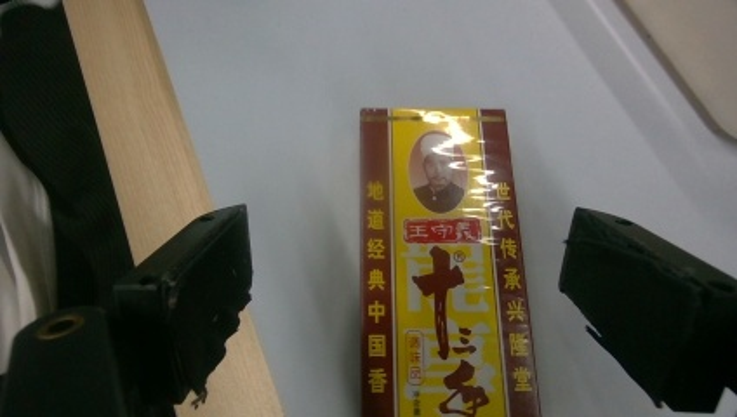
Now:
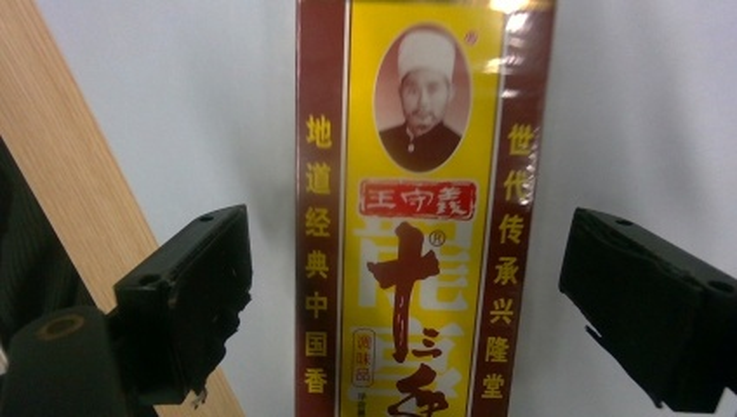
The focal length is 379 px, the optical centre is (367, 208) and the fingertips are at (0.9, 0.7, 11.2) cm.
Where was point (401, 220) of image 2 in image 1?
[433, 245]
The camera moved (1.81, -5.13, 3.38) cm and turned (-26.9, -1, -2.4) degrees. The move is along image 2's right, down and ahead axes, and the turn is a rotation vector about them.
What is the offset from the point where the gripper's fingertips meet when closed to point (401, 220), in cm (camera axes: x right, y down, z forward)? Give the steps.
In image 1: (433, 245)
Lens distortion: small
Corrected for the turn = (433, 245) rotated by (26.9, 1, 2.4) degrees = (447, 63)
Disparity in y = 63 - 220 = -157 px
Pixels from centre = 63 - 208 = -145 px
Depth = (focal length * move down - pixels from centre * move ahead) / disparity = (379 * (-5.13) - (-145) * 3.38) / (-157) = (-1944.27 - (-490.1)) / (-157) = -1454.17 / (-157) = 9.3 cm
Right of the camera = (x - centre x) * depth / focal length = (401 - 367) * 9.3 / 379 = 0.8 cm
Down from the camera = (y - centre y) * depth / focal length = (220 - 208) * 9.3 / 379 = 0.3 cm
Offset = (right, down, depth) - fingertips = (0.8, 0.3, 9.3) - (0.9, 0.7, 11.2) = (-0.1, -0.4, -1.9) cm
Would closing now pinch that exact spot? yes
